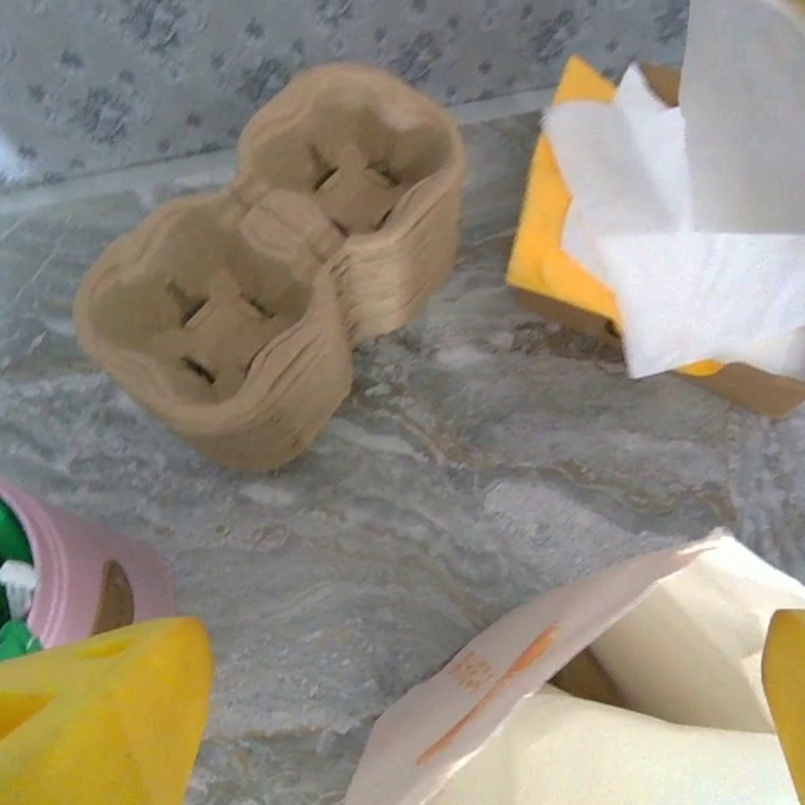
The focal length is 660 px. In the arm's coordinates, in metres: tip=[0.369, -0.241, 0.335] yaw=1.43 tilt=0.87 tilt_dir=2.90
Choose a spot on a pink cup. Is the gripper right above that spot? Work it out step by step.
Pink cup: pixel (103, 582)
Going straight down, the gripper lands at: (418, 682)
Gap right in the picture ≈ -0.143 m
Gap up in the picture ≈ 0.037 m
Picture right, in the arm's axes = (cos(yaw), sin(yaw)) = (cos(1.43), sin(1.43)) = (0.140, 0.990)
Picture up, in the arm's axes = (-sin(yaw), cos(yaw)) = (-0.990, 0.140)
Move = gap right × picture right + gap up × picture up = -0.143 × (0.140, 0.990) + 0.037 × (-0.990, 0.140) = (-0.057, -0.136) m
Goal = tip + move = (0.369, -0.241) + (-0.057, -0.136) = (0.312, -0.377) m
Distance to move = √((-0.057)² + (-0.136)²) = 0.147 m
Lined up (within 0.02 m)? 0.147 ≥ 0.02, so no
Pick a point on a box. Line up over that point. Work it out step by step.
Box: pixel (545, 280)
Going straight down, the gripper lands at: (418, 682)
Gap right in the picture ≈ 0.066 m
Gap up in the picture ≈ 0.225 m
Picture right, in the arm's axes = (cos(yaw), sin(yaw)) = (cos(1.43), sin(1.43)) = (0.140, 0.990)
Picture up, in the arm's axes = (-sin(yaw), cos(yaw)) = (-0.990, 0.140)
Move = gap right × picture right + gap up × picture up = 0.066 × (0.140, 0.990) + 0.225 × (-0.990, 0.140) = (-0.214, 0.097) m
Goal = tip + move = (0.369, -0.241) + (-0.214, 0.097) = (0.155, -0.144) m
Distance to move = √((-0.214)² + 0.097²) = 0.235 m
Lined up to begin with (within 0.02 m)? 0.235 ≥ 0.02, so no
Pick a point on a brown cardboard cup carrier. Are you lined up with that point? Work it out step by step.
Brown cardboard cup carrier: pixel (225, 311)
Going straight down, the gripper lands at: (418, 682)
Gap right in the picture ≈ -0.112 m
Gap up in the picture ≈ 0.179 m
Picture right, in the arm's axes = (cos(yaw), sin(yaw)) = (cos(1.43), sin(1.43)) = (0.140, 0.990)
Picture up, in the arm's axes = (-sin(yaw), cos(yaw)) = (-0.990, 0.140)
Move = gap right × picture right + gap up × picture up = -0.112 × (0.140, 0.990) + 0.179 × (-0.990, 0.140) = (-0.193, -0.086) m
Goal = tip + move = (0.369, -0.241) + (-0.193, -0.086) = (0.176, -0.327) m
Distance to move = √((-0.193)² + (-0.086)²) = 0.211 m
Lined up (within 0.02 m)? 0.211 ≥ 0.02, so no
